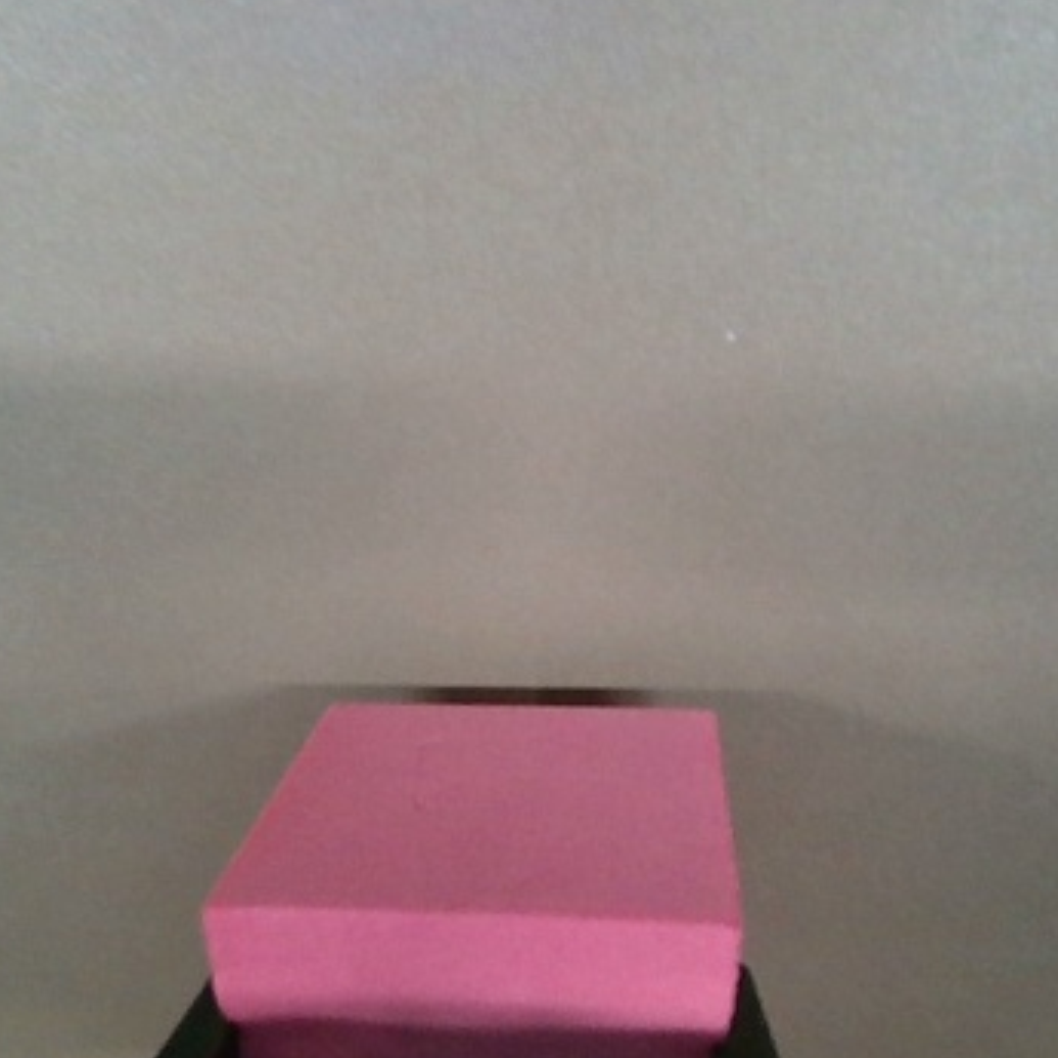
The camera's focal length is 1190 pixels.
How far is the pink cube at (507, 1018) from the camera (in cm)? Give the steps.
Physical size: about 5.5 cm
Endpoints: (237, 1018), (728, 1018)
Size in the image = 728 - 237 = 491 px
Depth = focal length * physical size / size in the image = 1190 * 5.5 / 491 = 13.3 cm
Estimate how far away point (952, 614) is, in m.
0.196
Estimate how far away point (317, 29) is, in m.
0.172
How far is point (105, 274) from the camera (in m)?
0.183
